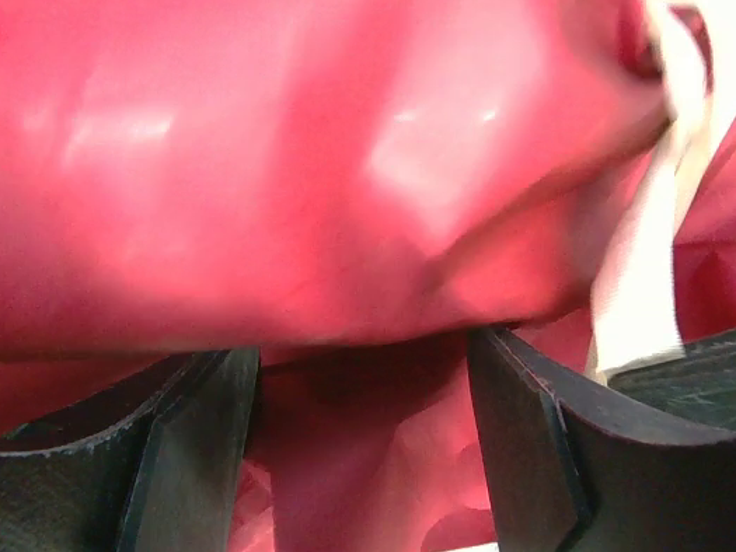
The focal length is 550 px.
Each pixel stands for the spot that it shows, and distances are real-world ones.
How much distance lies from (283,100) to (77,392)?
0.255ft

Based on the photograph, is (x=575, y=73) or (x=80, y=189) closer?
(x=80, y=189)

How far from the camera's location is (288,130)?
0.099 meters

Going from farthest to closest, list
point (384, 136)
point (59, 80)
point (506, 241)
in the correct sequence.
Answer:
point (506, 241), point (384, 136), point (59, 80)

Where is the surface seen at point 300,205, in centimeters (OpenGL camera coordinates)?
(-1.3, 1.3, -10.3)

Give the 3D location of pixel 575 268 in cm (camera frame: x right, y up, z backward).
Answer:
(5.7, 0.2, -15.1)

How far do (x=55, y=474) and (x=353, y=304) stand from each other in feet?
0.225

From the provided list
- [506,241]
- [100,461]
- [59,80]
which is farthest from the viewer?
[506,241]

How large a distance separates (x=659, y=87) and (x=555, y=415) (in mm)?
99

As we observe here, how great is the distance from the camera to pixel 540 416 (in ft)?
0.286

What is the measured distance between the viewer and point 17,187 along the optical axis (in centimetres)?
8.8

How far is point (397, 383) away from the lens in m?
0.143

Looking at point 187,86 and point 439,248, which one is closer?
point 187,86

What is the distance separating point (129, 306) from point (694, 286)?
188 mm

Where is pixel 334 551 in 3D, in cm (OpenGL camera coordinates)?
(-0.8, -6.5, -13.1)

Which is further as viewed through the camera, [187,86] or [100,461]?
[187,86]

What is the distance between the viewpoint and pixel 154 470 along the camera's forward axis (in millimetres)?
79

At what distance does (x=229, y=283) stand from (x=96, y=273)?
0.022 meters

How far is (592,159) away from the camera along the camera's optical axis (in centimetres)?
13.0

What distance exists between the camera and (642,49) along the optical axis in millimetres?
136

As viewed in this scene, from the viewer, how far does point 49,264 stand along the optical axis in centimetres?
9.1

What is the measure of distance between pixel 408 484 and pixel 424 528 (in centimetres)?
1.4

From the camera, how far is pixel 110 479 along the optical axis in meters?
0.066
